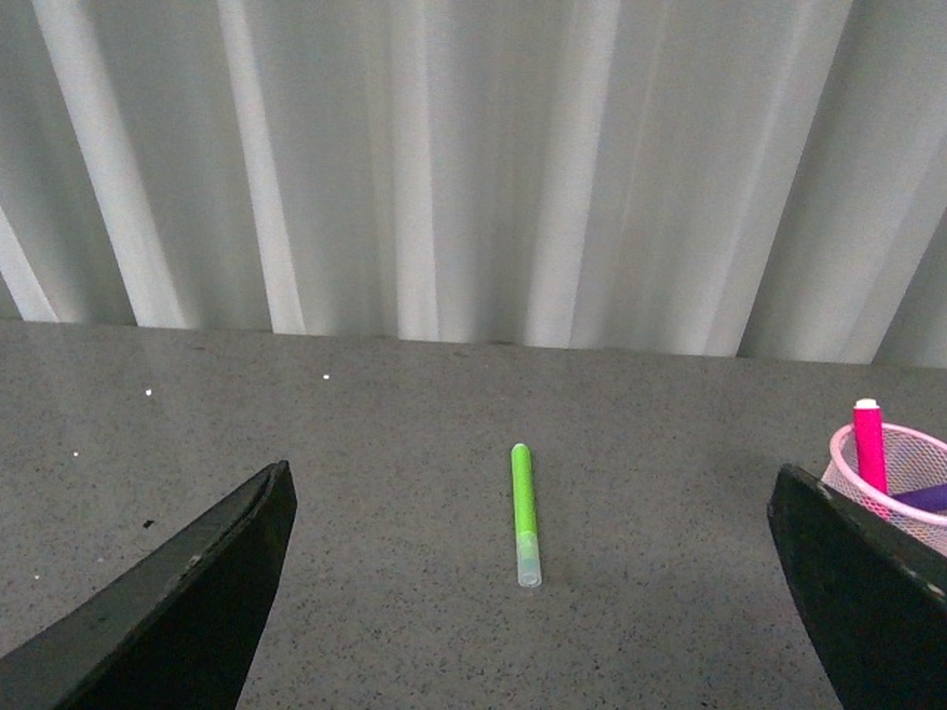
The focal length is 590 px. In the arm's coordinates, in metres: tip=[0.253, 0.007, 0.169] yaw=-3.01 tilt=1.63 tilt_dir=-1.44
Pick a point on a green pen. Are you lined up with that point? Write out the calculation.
Green pen: at (524, 506)
Going straight down, the gripper lands: below the picture
Gap right in the picture ≈ 0.037 m
Gap up in the picture ≈ 0.271 m
Picture right, in the arm's axes = (cos(yaw), sin(yaw)) = (cos(-3.01), sin(-3.01)) = (-0.991, -0.131)
Picture up, in the arm's axes = (-sin(yaw), cos(yaw)) = (0.131, -0.991)
Move = gap right × picture right + gap up × picture up = 0.037 × (-0.991, -0.131) + 0.271 × (0.131, -0.991) = (-0.001, -0.273) m
New position = tip + move = (0.253, 0.007) + (-0.001, -0.273) = (0.252, -0.266) m
Length of the move = √((-0.001)² + (-0.273)²) = 0.273 m
Lined up (within 0.02 m)? 0.273 ≥ 0.02, so no
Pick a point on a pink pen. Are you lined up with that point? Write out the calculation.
Pink pen: at (869, 440)
Going straight down, the gripper lands: below the picture
Gap right in the picture ≈ 0.242 m
Gap up in the picture ≈ 0.222 m
Picture right, in the arm's axes = (cos(yaw), sin(yaw)) = (cos(-3.01), sin(-3.01)) = (-0.991, -0.131)
Picture up, in the arm's axes = (-sin(yaw), cos(yaw)) = (0.131, -0.991)
Move = gap right × picture right + gap up × picture up = 0.242 × (-0.991, -0.131) + 0.222 × (0.131, -0.991) = (-0.211, -0.252) m
New position = tip + move = (0.253, 0.007) + (-0.211, -0.252) = (0.042, -0.245) m
Length of the move = √((-0.211)² + (-0.252)²) = 0.329 m
Lined up (within 0.02 m)? 0.329 ≥ 0.02, so no
